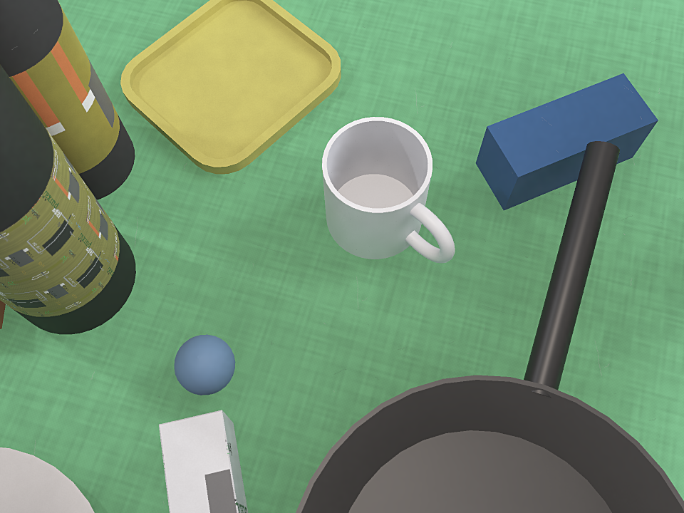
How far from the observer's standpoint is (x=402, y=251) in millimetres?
521

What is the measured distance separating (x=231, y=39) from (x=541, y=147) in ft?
0.906

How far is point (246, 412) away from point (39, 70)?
0.249 meters

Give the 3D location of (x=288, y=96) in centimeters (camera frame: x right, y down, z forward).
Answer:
(-4.3, -13.0, 57.3)

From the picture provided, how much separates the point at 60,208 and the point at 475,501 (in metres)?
0.306

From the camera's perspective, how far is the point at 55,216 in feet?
1.268

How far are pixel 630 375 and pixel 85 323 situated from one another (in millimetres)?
376

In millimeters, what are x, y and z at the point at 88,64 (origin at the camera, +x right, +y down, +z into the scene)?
(-165, -125, 461)

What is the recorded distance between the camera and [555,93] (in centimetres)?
57.4

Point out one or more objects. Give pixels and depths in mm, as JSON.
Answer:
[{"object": "mug", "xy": [380, 180], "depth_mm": 540}, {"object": "block", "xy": [561, 139], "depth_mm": 498}]

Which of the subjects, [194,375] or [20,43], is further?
[194,375]

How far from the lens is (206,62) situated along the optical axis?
0.588 m

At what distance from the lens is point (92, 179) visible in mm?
517

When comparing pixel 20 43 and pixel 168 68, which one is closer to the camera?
pixel 20 43

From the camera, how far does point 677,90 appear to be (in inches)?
22.59

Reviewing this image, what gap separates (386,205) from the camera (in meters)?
0.532

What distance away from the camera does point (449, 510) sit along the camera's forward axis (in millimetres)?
446

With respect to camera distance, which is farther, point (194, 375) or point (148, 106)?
point (148, 106)
